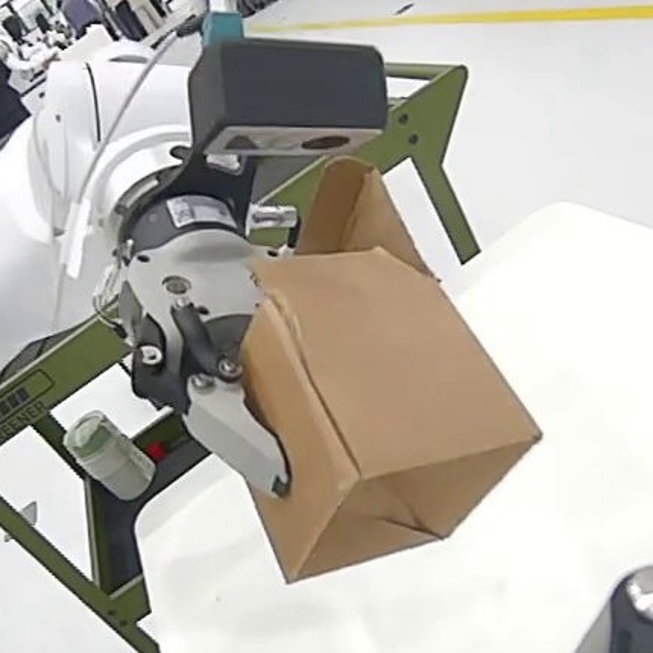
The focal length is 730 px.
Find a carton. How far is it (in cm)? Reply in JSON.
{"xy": [371, 403], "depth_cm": 25.2}
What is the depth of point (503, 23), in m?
3.214
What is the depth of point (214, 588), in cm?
66.0
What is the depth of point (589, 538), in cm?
49.2
